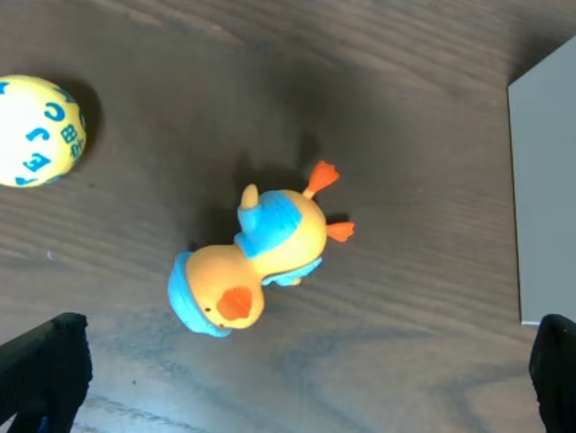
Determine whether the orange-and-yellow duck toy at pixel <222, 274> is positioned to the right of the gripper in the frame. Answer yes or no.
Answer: No.
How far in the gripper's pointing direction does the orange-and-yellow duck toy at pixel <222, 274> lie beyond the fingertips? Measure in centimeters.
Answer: ~13.5 cm.
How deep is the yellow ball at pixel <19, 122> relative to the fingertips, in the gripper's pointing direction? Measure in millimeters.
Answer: ~163 mm.
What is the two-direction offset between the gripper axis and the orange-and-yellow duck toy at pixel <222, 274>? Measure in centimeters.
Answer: 4.5 cm left; 8.9 cm down.
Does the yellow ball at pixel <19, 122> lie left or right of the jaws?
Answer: Left.
